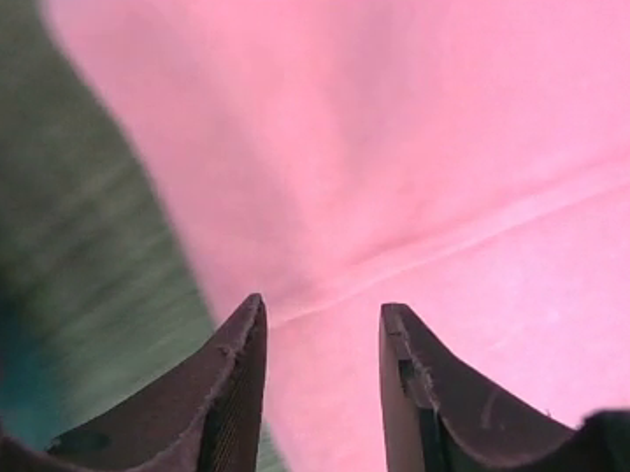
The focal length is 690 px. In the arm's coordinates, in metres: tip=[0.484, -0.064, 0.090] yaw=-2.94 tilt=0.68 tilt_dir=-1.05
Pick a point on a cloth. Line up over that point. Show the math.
Cloth: pixel (541, 76)
Spot straight below the gripper: (382, 238)
Error right in the picture ≈ 0.044 m
Error up in the picture ≈ 0.050 m
Picture right, in the arm's axes = (cos(yaw), sin(yaw)) = (cos(-2.94), sin(-2.94)) = (-0.980, -0.200)
Picture up, in the arm's axes = (-sin(yaw), cos(yaw)) = (0.200, -0.980)
Move = error right · picture right + error up · picture up = 0.044 · (-0.980, -0.200) + 0.050 · (0.200, -0.980) = (-0.033, -0.058) m
Target = tip + move = (0.484, -0.064) + (-0.033, -0.058) = (0.451, -0.122) m
Distance to move = √((-0.033)² + (-0.058)²) = 0.067 m
Lined up before the move (within 0.02 m)? 0.067 ≥ 0.02, so no
